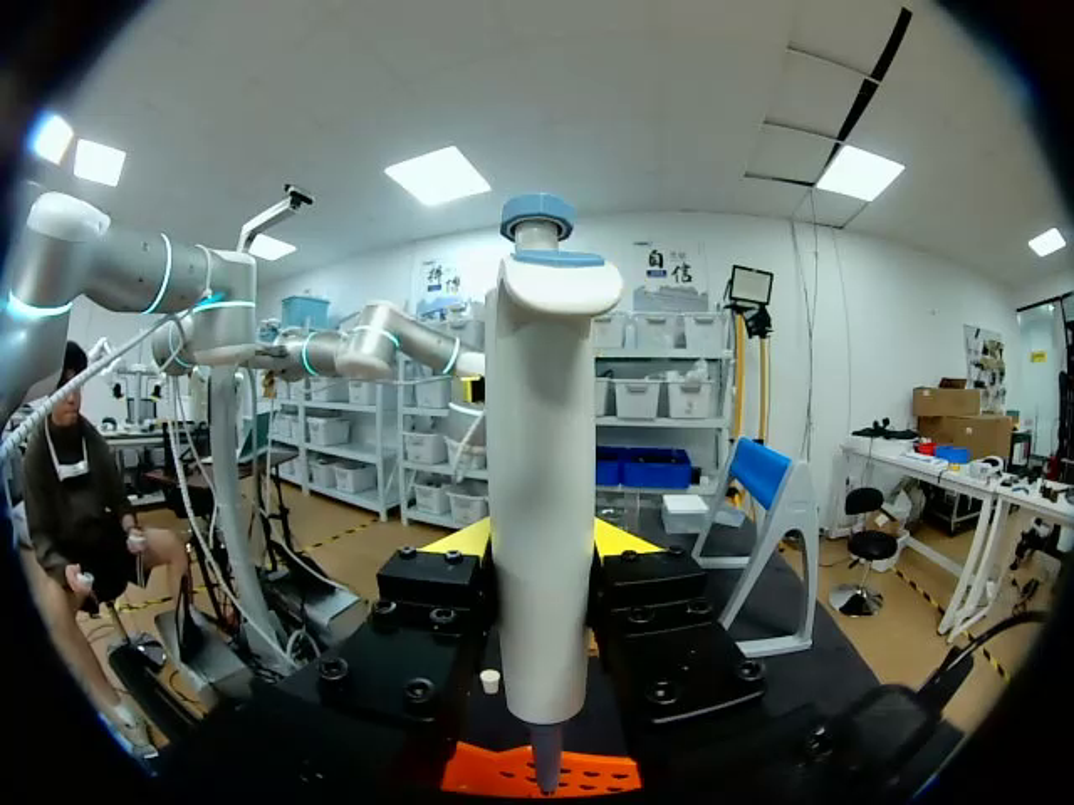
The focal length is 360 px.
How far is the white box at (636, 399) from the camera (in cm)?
215.1
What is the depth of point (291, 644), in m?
0.69
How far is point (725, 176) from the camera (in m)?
1.94
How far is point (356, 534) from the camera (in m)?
2.27
